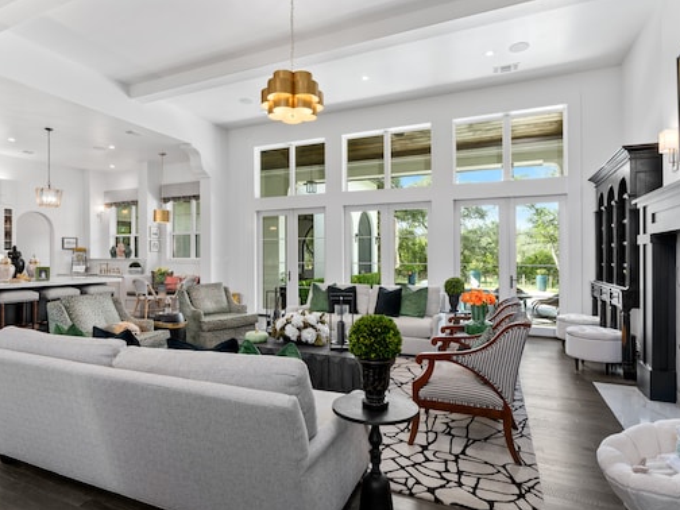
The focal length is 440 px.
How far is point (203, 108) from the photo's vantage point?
7439 millimetres

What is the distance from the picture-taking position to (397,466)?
263cm

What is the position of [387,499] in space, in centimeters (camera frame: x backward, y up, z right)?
(-192, -107, 21)

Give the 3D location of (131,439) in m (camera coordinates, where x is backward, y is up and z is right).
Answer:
(-1.94, -0.83, -0.94)

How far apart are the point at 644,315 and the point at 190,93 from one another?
6.25 m

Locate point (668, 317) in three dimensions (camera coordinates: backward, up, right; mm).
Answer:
(-3890, -536, 2784)

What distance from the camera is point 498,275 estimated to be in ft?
22.5

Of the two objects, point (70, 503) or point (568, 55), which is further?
point (568, 55)

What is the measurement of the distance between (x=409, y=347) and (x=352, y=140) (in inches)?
158

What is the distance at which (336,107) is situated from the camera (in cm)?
751

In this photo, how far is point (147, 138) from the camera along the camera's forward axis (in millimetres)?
7258

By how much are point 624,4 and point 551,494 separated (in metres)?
4.73

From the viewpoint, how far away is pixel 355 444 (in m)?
2.22

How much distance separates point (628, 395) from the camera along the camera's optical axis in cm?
402

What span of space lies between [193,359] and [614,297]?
4.62 meters

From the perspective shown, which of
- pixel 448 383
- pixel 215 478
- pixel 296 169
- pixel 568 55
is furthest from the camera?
pixel 296 169

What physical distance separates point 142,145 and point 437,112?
16.8ft

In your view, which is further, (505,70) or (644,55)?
(505,70)

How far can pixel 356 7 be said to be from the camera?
14.8 ft

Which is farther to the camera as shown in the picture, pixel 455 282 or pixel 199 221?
pixel 199 221

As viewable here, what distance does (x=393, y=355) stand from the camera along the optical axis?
1952 mm

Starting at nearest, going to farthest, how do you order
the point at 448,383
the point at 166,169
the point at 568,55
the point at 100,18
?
the point at 448,383 < the point at 100,18 < the point at 568,55 < the point at 166,169

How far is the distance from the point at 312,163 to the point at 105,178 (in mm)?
5775
